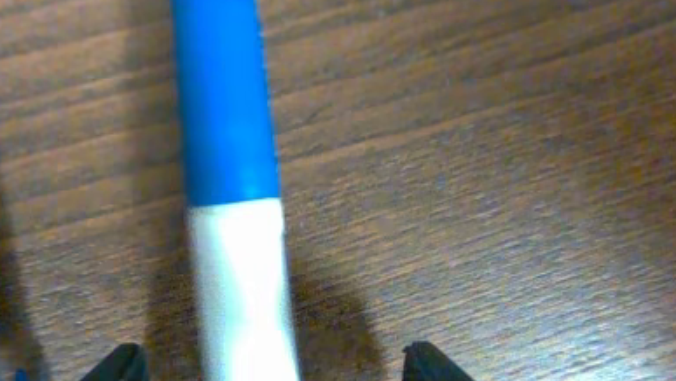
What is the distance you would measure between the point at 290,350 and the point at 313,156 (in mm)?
35

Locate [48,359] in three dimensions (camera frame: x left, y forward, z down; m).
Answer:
(0.052, 0.099, 0.031)

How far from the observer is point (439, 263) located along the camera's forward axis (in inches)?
4.28

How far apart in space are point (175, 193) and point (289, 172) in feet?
0.07

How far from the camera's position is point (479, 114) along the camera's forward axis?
109 mm

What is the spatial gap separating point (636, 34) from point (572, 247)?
1.67 inches

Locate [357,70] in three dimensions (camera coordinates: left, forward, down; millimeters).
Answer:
(-3, 106, -22)

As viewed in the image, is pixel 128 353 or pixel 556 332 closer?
pixel 128 353

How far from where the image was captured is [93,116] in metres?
0.10

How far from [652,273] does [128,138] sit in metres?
0.10

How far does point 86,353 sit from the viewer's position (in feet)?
0.33

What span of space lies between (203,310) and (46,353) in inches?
1.23

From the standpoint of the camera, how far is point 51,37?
0.319 ft

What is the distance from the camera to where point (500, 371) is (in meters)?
0.11

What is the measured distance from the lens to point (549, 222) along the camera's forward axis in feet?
0.36

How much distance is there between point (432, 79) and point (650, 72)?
42 millimetres

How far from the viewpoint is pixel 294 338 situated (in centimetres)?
10.0

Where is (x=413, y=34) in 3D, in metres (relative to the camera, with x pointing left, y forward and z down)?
(-0.014, 0.106, -0.029)

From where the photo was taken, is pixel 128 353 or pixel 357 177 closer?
pixel 128 353

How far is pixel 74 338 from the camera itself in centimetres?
10.0

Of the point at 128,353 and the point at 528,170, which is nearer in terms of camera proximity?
the point at 128,353
